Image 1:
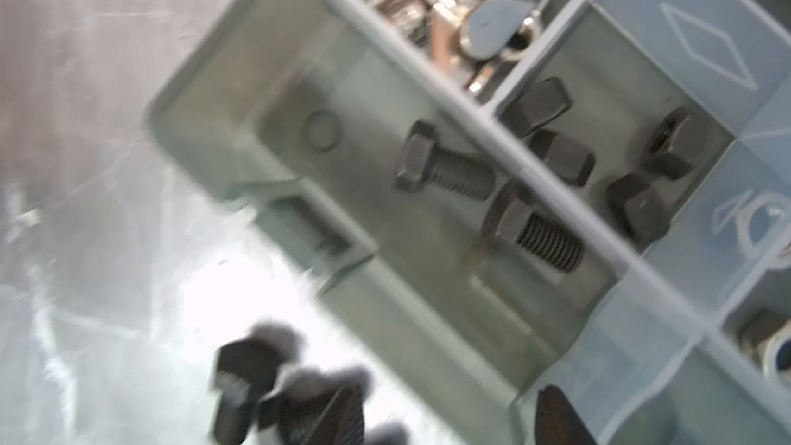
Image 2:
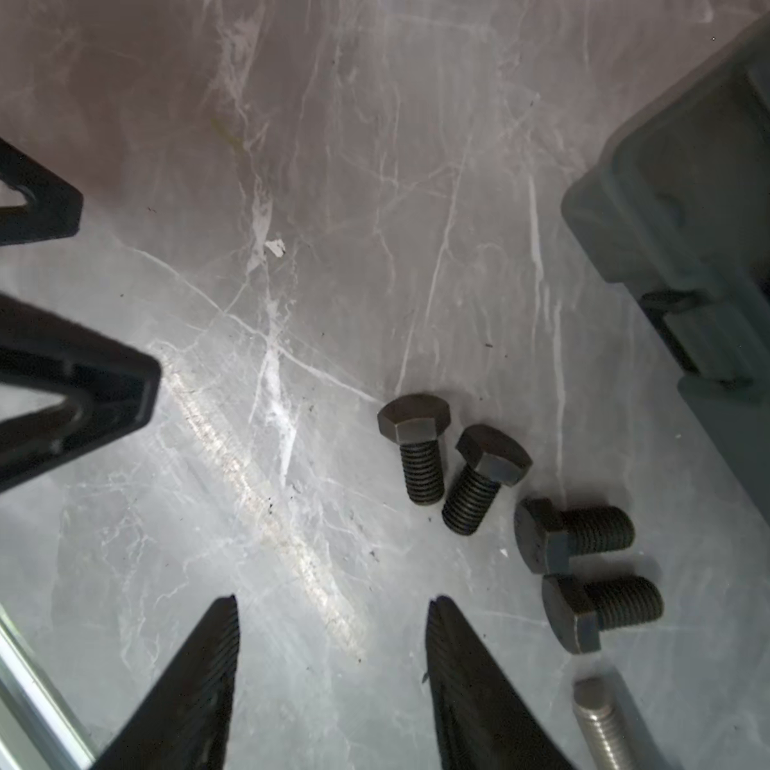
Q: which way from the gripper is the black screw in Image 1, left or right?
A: Right.
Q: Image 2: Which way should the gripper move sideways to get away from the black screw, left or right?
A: Left.
